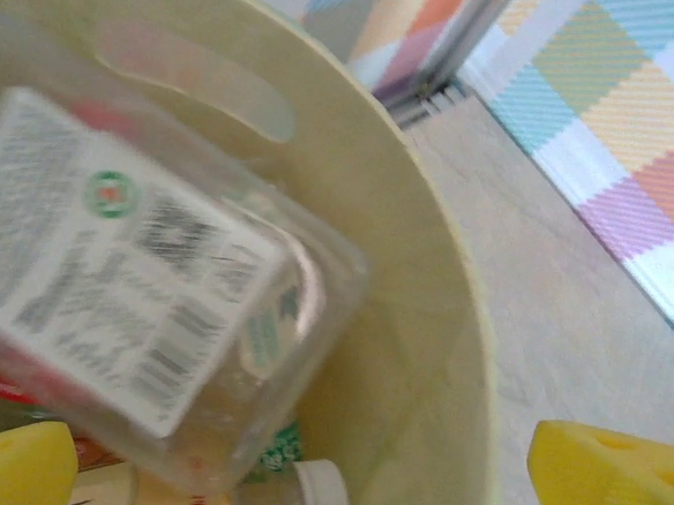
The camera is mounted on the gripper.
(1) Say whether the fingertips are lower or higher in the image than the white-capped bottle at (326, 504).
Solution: Higher.
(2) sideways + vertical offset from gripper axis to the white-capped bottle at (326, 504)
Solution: 0.009 m right, 0.068 m down.
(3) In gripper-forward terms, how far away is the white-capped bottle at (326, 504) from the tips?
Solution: ~0.037 m.
